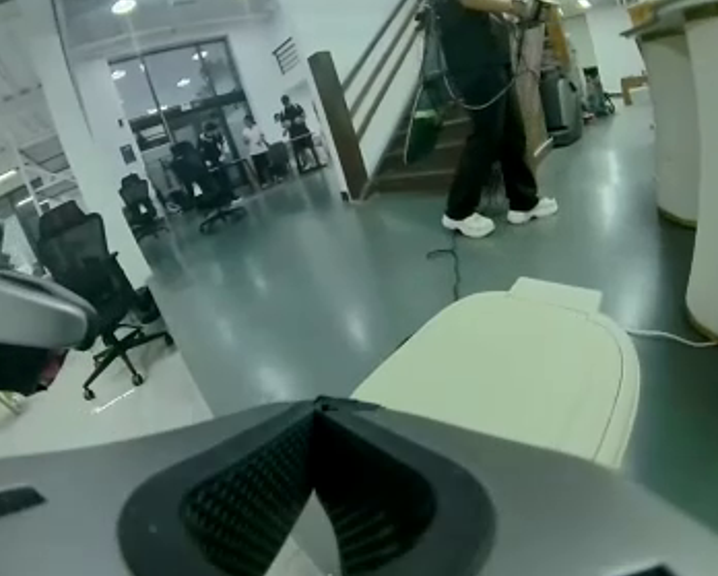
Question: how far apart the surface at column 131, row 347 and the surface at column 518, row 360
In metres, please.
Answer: 2.44 meters

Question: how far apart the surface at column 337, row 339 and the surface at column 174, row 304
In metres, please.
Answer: 1.35 meters

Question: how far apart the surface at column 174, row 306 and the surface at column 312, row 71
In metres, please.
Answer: 2.33 meters

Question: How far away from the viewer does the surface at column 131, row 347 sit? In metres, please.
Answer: 1.90 meters

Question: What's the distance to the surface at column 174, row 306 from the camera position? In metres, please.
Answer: 1.81 meters

